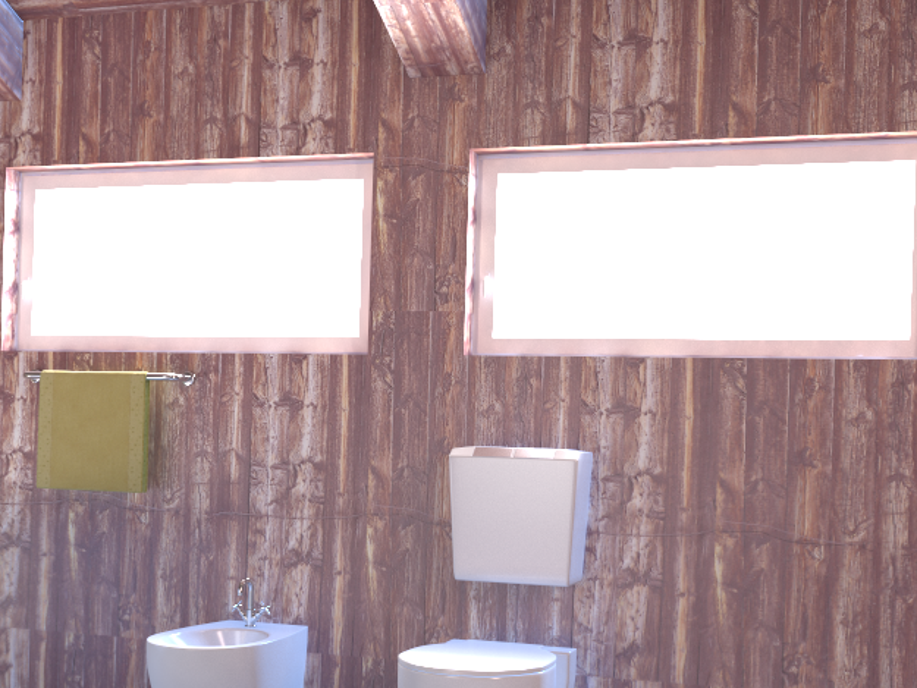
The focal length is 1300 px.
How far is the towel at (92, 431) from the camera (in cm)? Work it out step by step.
Endpoints: (92, 370), (92, 491)
Actual size: about 36.3 cm
Apparent size = 491 - 370 = 121 px
Depth = focal length * actual size / apparent size = 1300 * 36.3 / 121 = 390.0 cm
